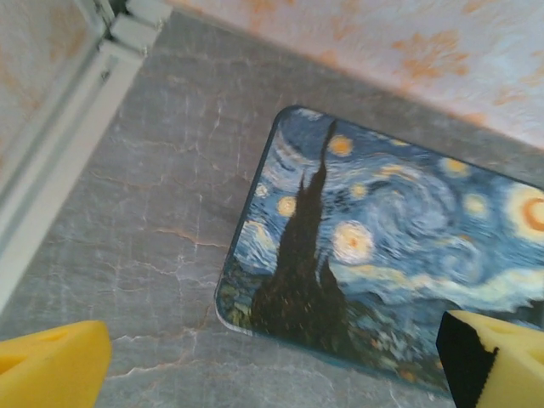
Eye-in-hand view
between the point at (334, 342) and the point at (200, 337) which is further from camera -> The point at (200, 337).
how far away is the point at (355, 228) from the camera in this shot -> 18.1 centimetres.
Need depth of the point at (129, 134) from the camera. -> 26.0 centimetres.
